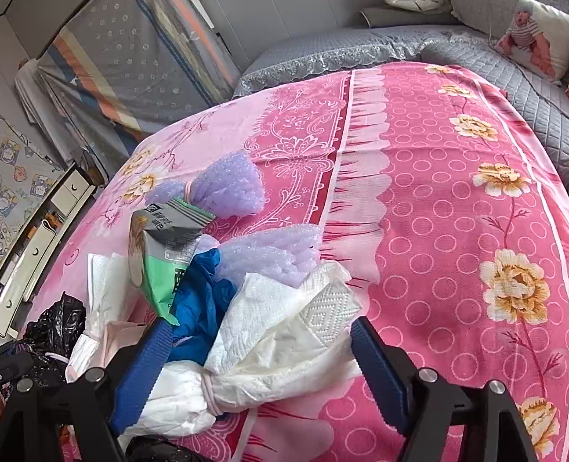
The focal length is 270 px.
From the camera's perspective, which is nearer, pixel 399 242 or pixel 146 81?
pixel 399 242

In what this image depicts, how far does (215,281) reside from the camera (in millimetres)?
155

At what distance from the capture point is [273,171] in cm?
26.5

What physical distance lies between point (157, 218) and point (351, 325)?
0.413ft

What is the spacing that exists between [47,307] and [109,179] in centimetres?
263.2

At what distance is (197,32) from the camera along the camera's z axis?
4.518 feet

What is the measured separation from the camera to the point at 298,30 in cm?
172.3

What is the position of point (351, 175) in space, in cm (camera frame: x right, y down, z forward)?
(5.6, -4.7, 21.8)

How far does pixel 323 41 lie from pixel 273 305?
172.4 cm

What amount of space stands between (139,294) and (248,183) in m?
0.135

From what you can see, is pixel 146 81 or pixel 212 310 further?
pixel 146 81

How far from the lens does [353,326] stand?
107 mm

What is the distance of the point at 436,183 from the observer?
17.5cm

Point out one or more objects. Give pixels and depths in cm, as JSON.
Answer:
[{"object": "green snack packet", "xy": [162, 265], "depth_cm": 14.6}, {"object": "blue glove", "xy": [197, 309], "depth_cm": 15.6}]

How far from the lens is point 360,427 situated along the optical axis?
0.324 feet

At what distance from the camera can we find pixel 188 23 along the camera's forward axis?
4.314 feet

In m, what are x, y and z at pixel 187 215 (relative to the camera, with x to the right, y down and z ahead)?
(-0.060, -0.010, 0.161)
